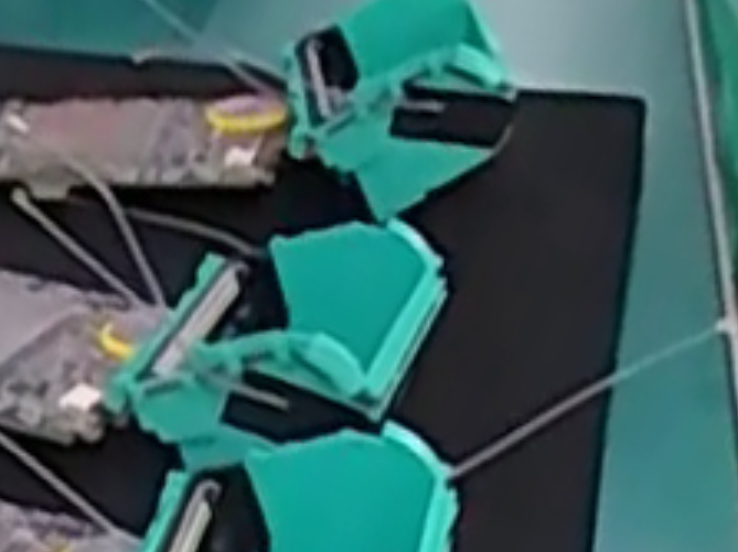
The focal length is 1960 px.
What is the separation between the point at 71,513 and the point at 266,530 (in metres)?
0.04

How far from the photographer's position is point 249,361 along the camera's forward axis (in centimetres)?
42.9

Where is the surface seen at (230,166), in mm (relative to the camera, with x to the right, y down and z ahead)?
(-41, -32, 583)

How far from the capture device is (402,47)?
22.58 inches

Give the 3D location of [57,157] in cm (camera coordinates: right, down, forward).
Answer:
(-9.4, -3.6, 59.0)

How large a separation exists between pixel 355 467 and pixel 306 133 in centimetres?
17.8

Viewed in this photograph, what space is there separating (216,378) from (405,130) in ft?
0.51

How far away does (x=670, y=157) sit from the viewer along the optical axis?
87.0cm

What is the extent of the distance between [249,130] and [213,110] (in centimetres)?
1.9

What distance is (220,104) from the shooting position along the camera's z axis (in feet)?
2.02

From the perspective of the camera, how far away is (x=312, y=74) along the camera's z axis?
23.97 inches

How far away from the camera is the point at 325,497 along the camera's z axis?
0.41 meters

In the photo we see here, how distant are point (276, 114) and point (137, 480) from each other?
194 mm

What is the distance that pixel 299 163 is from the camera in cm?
57.7

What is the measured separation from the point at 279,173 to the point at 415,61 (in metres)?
0.05

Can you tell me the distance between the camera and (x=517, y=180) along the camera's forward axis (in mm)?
576

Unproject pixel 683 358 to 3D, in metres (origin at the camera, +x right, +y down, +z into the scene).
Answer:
(0.081, 0.022, 0.525)

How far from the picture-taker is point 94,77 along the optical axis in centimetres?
65.5
